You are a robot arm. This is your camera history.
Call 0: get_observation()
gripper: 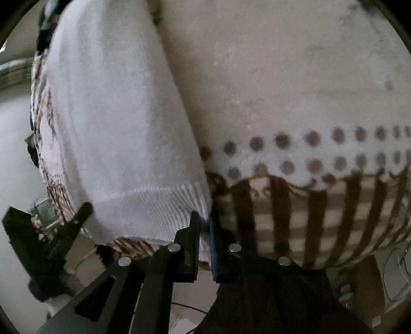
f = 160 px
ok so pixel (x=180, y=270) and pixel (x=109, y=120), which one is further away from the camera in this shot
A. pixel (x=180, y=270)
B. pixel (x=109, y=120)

B. pixel (x=109, y=120)

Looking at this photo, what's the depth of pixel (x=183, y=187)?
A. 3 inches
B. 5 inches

B. 5 inches

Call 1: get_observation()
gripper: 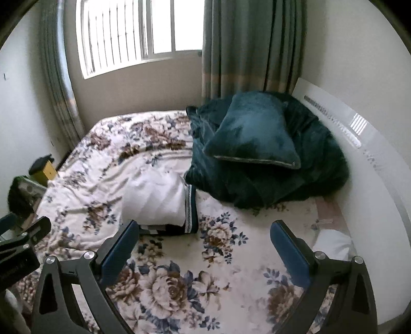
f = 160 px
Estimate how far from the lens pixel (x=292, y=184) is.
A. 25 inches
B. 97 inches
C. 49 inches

A. 25 inches

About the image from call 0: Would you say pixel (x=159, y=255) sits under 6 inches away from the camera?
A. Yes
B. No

A. Yes

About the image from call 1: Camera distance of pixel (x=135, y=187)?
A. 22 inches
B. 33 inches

A. 22 inches

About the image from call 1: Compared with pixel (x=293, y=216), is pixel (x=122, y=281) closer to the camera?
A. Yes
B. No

A. Yes

